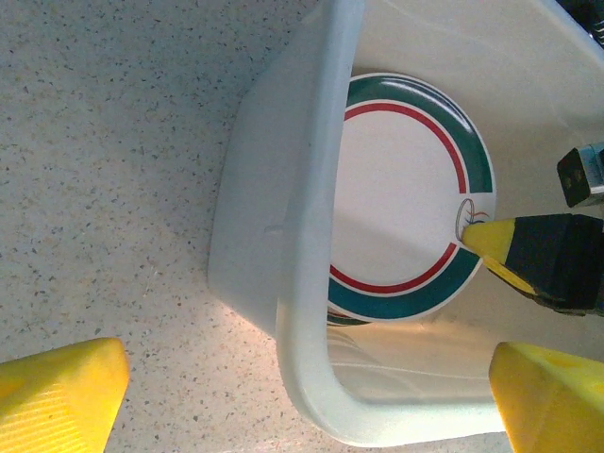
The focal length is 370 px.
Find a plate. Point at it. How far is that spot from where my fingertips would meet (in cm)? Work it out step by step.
Where the fingertips would meet: at (306, 360), depth ≈ 9.3 cm
Plate: at (416, 179), depth ≈ 28.7 cm
Ahead = object depth - fingertip depth = 28.7 - 9.3 = 19.4 cm
Right of the fingertips ≈ 8.8 cm
Down from the fingertips ≈ -7.0 cm
Straight-line distance = √(ahead² + right² + down²) = √(19.4² + 8.8² + (-7.0)²) = 22.4 cm
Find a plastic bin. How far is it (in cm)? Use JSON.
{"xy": [523, 70], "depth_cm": 25.2}
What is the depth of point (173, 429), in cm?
26.1
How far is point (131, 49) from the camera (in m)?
0.256
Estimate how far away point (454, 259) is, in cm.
28.9
